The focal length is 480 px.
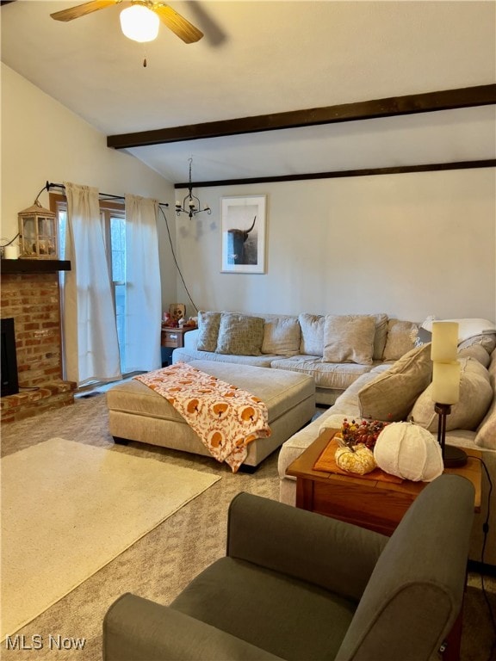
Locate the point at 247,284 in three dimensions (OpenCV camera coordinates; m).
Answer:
(-0.01, -0.56, 5.84)

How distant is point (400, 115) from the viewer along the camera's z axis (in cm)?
401

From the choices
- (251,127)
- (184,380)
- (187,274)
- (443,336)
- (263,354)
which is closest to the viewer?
(443,336)

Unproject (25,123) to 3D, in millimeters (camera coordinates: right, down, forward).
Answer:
(-1959, -1822, 4195)

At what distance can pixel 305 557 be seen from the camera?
144 centimetres

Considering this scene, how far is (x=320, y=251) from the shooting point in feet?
17.6

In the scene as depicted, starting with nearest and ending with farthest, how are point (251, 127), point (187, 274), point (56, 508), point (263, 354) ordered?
point (56, 508) → point (251, 127) → point (263, 354) → point (187, 274)

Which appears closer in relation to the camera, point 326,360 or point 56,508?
point 56,508

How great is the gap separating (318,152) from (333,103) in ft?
3.24

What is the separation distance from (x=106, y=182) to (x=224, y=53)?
7.01ft

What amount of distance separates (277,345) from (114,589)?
3.34 meters

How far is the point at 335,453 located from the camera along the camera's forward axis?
1.89 m

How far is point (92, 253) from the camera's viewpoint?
4793 mm

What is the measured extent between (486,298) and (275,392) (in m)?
2.60

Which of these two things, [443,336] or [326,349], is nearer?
[443,336]

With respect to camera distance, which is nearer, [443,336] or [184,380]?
[443,336]

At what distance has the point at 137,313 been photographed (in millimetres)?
5543

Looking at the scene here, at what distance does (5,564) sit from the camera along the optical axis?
85.7 inches

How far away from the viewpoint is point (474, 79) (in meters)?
3.33

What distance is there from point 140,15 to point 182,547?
107 inches

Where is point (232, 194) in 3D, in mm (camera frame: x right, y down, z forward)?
(-182, -1647, 5754)

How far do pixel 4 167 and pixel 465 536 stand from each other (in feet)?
14.2

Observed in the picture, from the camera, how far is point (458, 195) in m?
4.66
